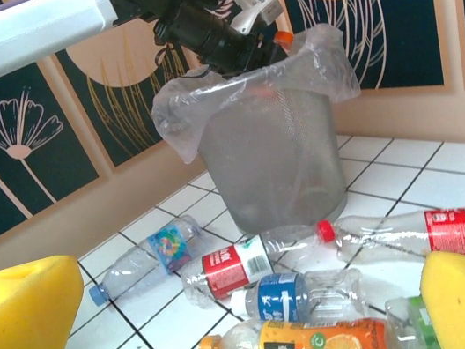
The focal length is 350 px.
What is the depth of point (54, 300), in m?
0.081
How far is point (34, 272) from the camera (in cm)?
7.9
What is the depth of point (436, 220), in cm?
41.3
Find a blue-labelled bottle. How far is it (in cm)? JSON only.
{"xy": [179, 241], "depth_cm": 56.9}
